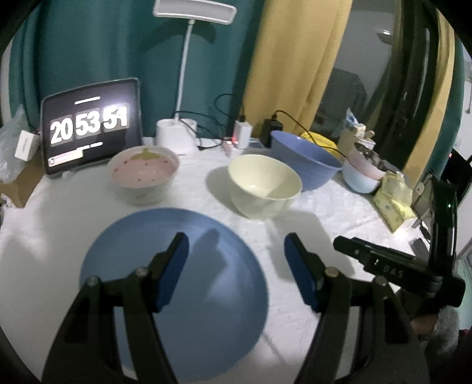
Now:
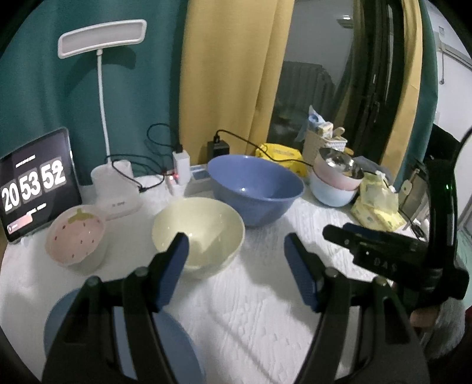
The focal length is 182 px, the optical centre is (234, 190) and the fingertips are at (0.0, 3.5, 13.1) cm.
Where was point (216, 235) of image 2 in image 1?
[271, 189]
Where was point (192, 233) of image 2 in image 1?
[250, 185]
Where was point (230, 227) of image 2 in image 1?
[286, 183]
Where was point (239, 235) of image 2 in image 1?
[295, 190]
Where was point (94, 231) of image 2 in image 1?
[157, 171]
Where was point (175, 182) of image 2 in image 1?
[233, 146]
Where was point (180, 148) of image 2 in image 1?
[243, 118]
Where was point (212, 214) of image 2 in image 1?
[272, 171]
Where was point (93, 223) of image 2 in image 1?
[158, 163]
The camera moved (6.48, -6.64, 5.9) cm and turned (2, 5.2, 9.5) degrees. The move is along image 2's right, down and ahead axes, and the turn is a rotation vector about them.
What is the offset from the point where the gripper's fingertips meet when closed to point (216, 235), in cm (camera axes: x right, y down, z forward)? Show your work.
Same point in image 1: (271, 189)
Lens distortion: small
Without the rotation = (271, 189) rotated by (-2, -5.2, -9.5) degrees = (254, 191)
Disparity in y = 191 − 235 = -44 px
Pixels from centre = 191 − 190 = 1 px
Depth = (focal length × move down − pixels from centre × move ahead) ÷ disparity = (182 × (-6.64) − 1 × 5.9) ÷ (-44) = (-1208.48 − 5.9) ÷ (-44) = -1214.38 ÷ (-44) = 27.6 cm
Right of the camera ≈ -2.9 cm
Down from the camera ≈ 7.0 cm
Offset = (right, down, depth) − fingertips = (-2.9, 7.0, 27.6) − (0.0, 3.5, 13.1) = (-2.9, 3.5, 14.5) cm
Would closing now pinch that exact spot? no
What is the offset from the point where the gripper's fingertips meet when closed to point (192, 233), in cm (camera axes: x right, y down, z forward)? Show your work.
Same point in image 1: (250, 185)
Lens distortion: small
Without the rotation = (250, 185) rotated by (-2, -5.2, -9.5) degrees = (233, 190)
Disparity in y = 190 − 233 = -43 px
Pixels from centre = 190 − 190 = 0 px
Depth = (focal length × move down − pixels from centre × move ahead) ÷ disparity = (182 × (-6.64) − 0 × 5.9) ÷ (-43) = (-1208.48 − 0) ÷ (-43) = -1208.48 ÷ (-43) = 28.1 cm
Right of the camera ≈ -6.7 cm
Down from the camera ≈ 6.9 cm
Offset = (right, down, depth) − fingertips = (-6.7, 6.9, 28.1) − (0.0, 3.5, 13.1) = (-6.7, 3.4, 15.0) cm
Would closing now pinch that exact spot? no
